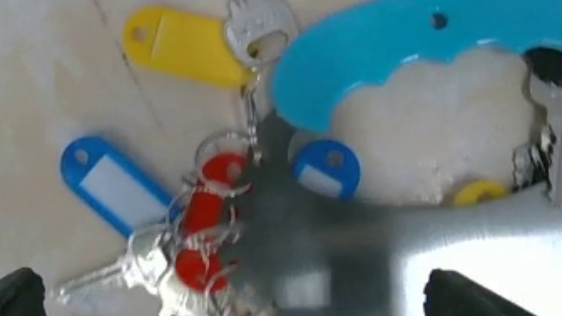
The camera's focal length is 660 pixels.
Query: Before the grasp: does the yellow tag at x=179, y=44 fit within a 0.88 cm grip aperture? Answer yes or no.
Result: No
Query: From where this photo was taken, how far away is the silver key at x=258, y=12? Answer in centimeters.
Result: In this image, the depth of the silver key at x=258, y=12 is roughly 22.5 cm.
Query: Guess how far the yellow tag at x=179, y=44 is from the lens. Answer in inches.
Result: The depth of the yellow tag at x=179, y=44 is 8.9 in.
